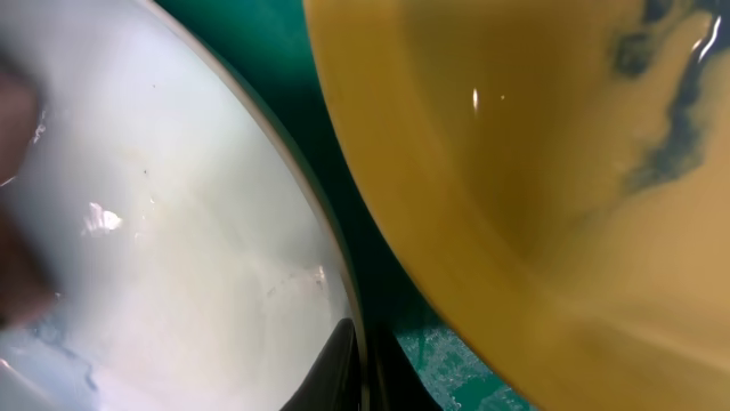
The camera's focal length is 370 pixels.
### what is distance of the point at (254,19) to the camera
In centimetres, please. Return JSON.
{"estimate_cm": 8.3}

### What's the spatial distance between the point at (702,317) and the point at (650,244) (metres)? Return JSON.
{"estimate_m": 0.019}

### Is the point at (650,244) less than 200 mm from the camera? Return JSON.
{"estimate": true}

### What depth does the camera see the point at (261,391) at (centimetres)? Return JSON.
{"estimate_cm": 12.0}

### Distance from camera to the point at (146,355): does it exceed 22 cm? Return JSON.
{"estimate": false}

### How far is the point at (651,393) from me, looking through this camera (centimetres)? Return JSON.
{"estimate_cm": 8.3}

